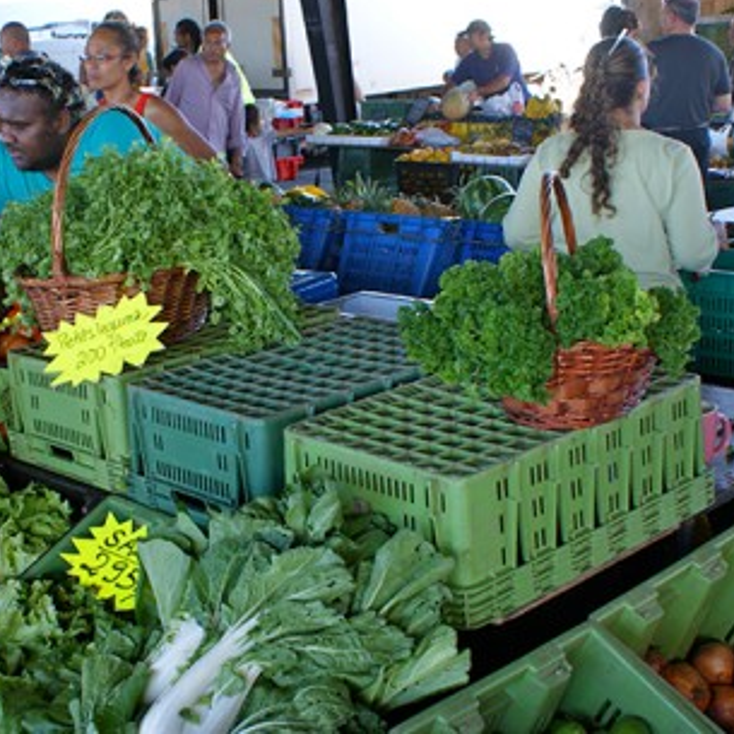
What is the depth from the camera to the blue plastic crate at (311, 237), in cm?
517.2
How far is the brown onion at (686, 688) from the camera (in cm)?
205.3
